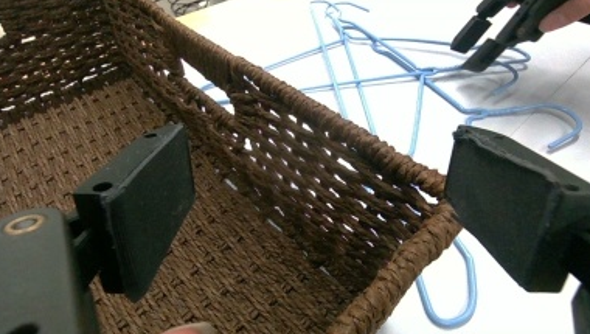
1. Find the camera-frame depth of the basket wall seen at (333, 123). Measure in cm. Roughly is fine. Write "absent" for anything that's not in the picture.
16
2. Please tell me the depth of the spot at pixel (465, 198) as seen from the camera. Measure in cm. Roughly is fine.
9
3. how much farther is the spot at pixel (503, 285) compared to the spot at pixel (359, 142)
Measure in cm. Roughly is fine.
7
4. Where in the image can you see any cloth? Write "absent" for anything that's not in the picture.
absent
